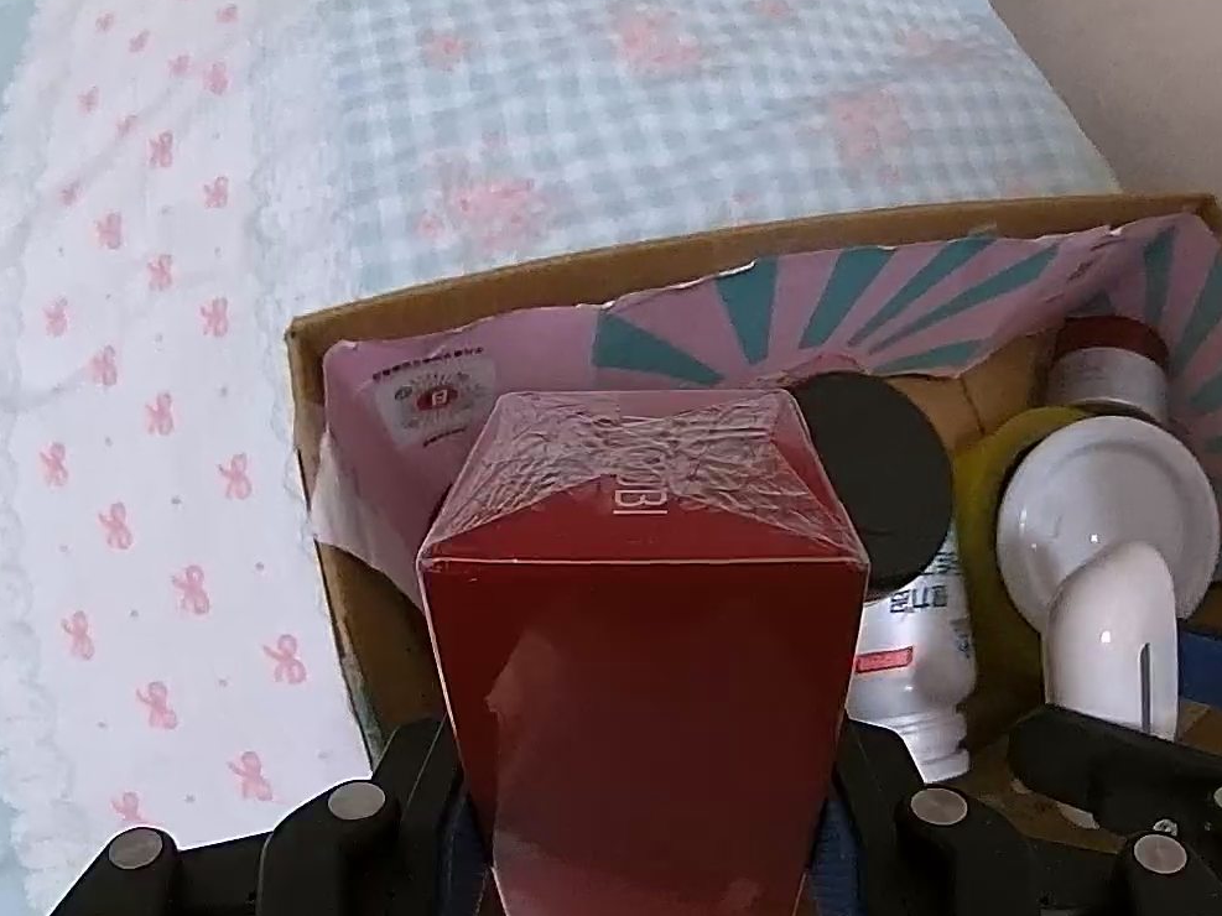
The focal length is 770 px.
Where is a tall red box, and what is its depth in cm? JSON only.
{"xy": [639, 574], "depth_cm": 7.4}
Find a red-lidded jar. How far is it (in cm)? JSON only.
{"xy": [1107, 362], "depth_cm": 26.5}
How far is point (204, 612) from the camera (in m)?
0.20
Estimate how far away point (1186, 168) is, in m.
0.47
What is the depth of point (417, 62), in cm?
28.4
